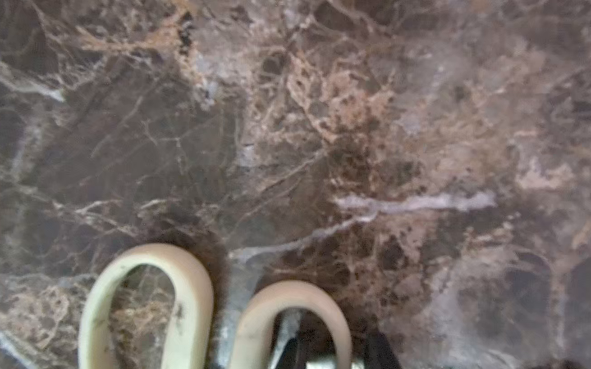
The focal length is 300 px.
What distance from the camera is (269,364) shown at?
0.10m

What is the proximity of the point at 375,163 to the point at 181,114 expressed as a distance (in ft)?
0.20

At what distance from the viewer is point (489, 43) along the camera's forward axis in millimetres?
79

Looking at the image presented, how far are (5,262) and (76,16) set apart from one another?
81mm

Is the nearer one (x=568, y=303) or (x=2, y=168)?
(x=568, y=303)

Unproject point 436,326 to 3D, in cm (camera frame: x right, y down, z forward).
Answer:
(4.4, 4.2, 9.1)

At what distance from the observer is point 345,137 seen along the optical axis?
89 mm

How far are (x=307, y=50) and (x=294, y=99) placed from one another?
0.045ft

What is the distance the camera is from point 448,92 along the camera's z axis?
0.08m

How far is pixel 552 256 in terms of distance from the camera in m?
0.08

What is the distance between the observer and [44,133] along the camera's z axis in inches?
4.21

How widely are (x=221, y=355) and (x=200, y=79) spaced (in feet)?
0.27

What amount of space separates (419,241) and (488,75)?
0.159 ft

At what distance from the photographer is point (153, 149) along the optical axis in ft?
0.33

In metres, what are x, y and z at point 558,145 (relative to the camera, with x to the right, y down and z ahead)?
(0.075, -0.010, 0.078)

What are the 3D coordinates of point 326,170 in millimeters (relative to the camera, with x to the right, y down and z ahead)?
(10, -4, 91)

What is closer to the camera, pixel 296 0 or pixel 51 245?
pixel 296 0

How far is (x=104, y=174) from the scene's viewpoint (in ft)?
0.34

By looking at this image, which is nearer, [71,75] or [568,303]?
[568,303]

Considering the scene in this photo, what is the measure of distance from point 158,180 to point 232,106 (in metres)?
0.03

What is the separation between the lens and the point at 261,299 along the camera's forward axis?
0.294 ft
